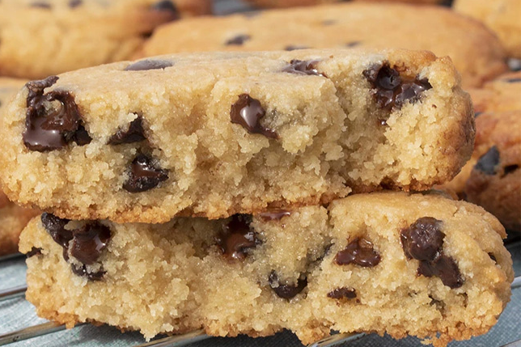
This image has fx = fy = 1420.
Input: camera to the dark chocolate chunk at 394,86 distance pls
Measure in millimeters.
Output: 213 mm
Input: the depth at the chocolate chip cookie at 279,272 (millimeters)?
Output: 211 mm
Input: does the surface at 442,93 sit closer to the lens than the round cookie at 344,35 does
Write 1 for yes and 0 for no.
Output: 1
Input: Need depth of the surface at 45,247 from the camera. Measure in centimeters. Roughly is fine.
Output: 22 cm
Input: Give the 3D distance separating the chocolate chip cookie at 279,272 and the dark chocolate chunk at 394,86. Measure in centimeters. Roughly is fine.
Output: 3 cm
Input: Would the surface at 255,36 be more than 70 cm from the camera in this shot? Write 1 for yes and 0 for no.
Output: 0
